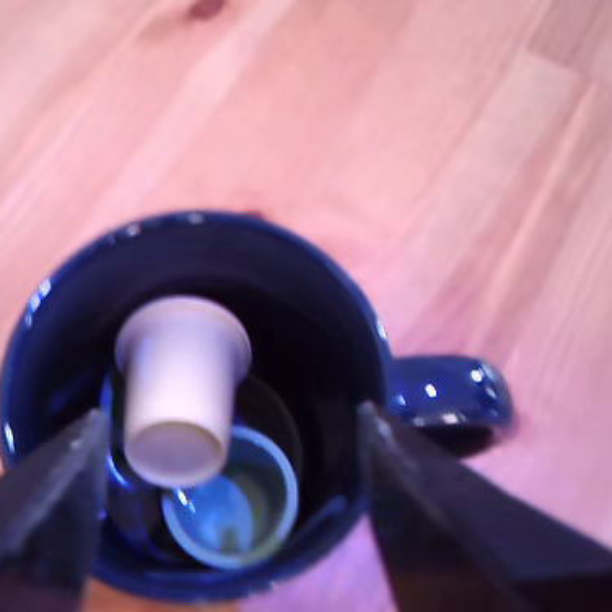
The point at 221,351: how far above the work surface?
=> Its height is 6.4 cm.
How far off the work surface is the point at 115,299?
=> It's 7.2 cm up.
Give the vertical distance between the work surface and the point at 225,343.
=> It's 6.2 cm up.
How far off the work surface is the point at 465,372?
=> It's 8.3 cm up.
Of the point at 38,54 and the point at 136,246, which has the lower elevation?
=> The point at 38,54 is lower.
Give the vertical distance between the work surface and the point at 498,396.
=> Its height is 8.0 cm.
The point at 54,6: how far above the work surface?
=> It's 0.0 cm up.
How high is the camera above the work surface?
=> It's 24.2 cm up.
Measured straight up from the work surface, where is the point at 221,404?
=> It's 6.9 cm up.
